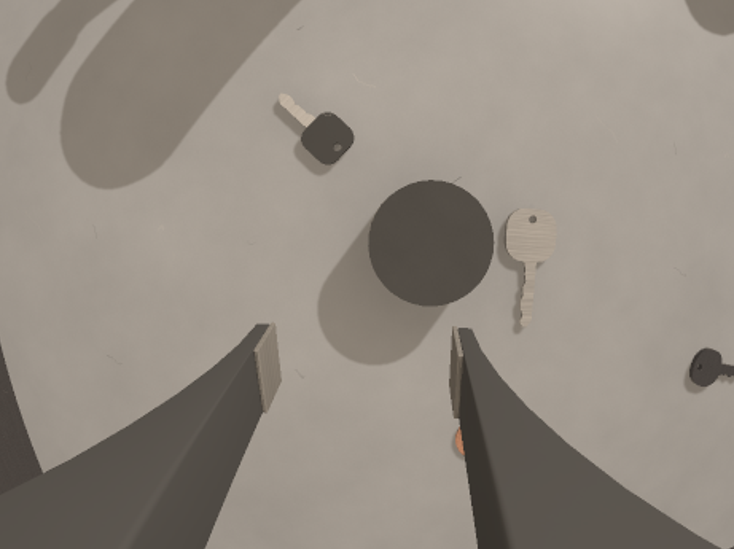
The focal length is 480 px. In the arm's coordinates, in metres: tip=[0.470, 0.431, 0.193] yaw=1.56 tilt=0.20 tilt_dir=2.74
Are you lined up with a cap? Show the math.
Cap: pixel (430, 242)
Spot straight below the gripper: (366, 280)
Offset right in the picture ≈ 0.027 m
Offset up in the picture ≈ 0.020 m
Picture right, in the arm's axes = (cos(yaw), sin(yaw)) = (cos(1.56), sin(1.56)) = (0.011, 1.000)
Picture up, in the arm's axes = (-sin(yaw), cos(yaw)) = (-1.000, 0.011)
Move = offset right × picture right + offset up × picture up = 0.027 × (0.011, 1.000) + 0.020 × (-1.000, 0.011) = (-0.020, 0.027) m
Goal = tip + move = (0.470, 0.431) + (-0.020, 0.027) = (0.450, 0.458) m
Length of the move = √((-0.020)² + 0.027²) = 0.034 m
Lined up (within 0.02 m)? 0.034 ≥ 0.02, so no
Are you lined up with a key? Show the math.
Key: pixel (320, 132)
Spot straight below the gripper: (366, 280)
Offset right in the picture ≈ -0.023 m
Offset up in the picture ≈ 0.070 m
Picture right, in the arm's axes = (cos(yaw), sin(yaw)) = (cos(1.56), sin(1.56)) = (0.011, 1.000)
Picture up, in the arm's axes = (-sin(yaw), cos(yaw)) = (-1.000, 0.011)
Move = offset right × picture right + offset up × picture up = -0.023 × (0.011, 1.000) + 0.070 × (-1.000, 0.011) = (-0.070, -0.022) m
Goal = tip + move = (0.470, 0.431) + (-0.070, -0.022) = (0.400, 0.409) m
Length of the move = √((-0.070)² + (-0.022)²) = 0.073 m
Lined up (within 0.02 m)? 0.073 ≥ 0.02, so no
